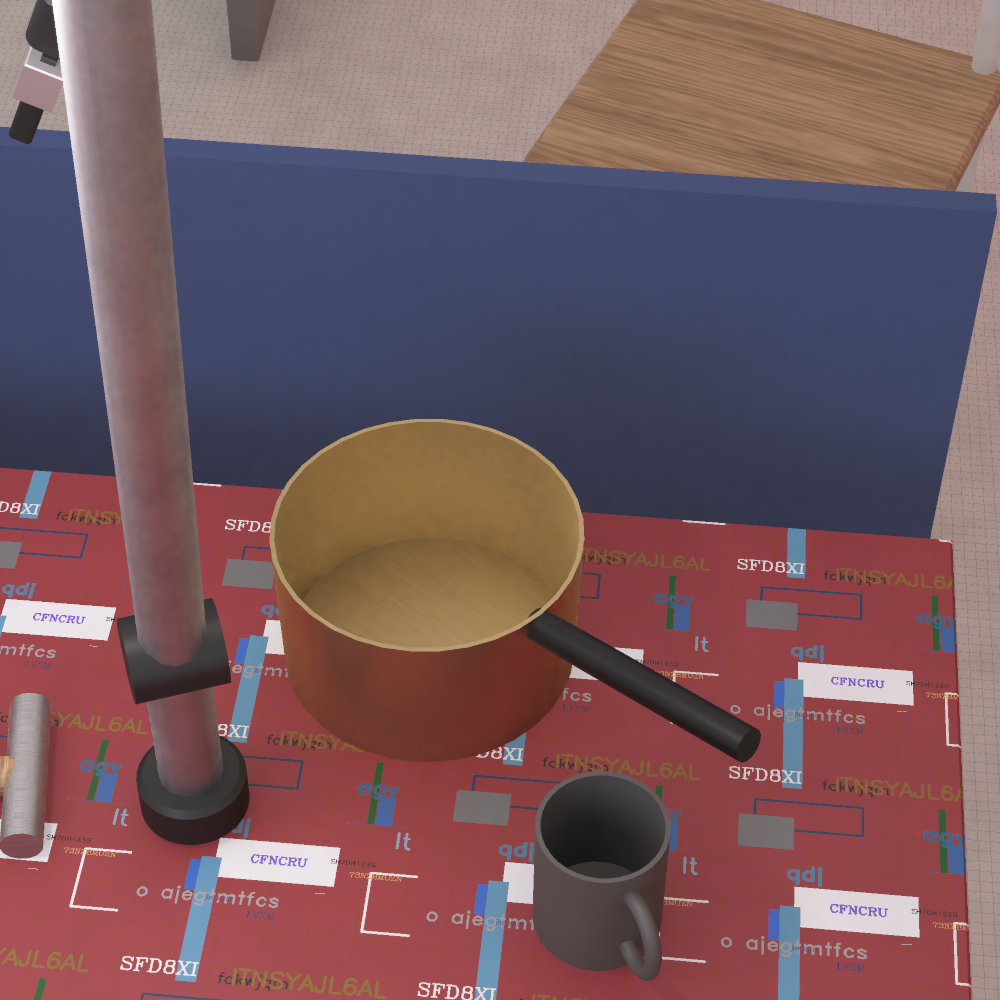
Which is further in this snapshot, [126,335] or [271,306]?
[271,306]

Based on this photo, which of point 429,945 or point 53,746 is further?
point 53,746

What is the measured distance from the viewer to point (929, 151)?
2.625m

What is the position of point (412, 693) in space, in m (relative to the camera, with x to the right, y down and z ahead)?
(-0.054, 0.120, 1.490)

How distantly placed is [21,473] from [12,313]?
0.160 metres

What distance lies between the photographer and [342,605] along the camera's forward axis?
1.629 metres

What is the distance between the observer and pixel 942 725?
1.568 metres

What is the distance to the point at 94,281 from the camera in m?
1.103

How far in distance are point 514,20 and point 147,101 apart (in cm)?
261.5

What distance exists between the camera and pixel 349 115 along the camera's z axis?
3400 mm

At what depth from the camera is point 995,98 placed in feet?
8.846

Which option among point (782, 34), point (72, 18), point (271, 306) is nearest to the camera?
point (72, 18)

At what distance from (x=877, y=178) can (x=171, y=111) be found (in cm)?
120.8

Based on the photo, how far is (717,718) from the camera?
4.565 ft

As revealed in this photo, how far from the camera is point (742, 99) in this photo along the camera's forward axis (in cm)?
268.6

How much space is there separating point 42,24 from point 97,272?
347 mm

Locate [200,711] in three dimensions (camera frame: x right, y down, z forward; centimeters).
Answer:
(-17.8, 12.6, 142.8)

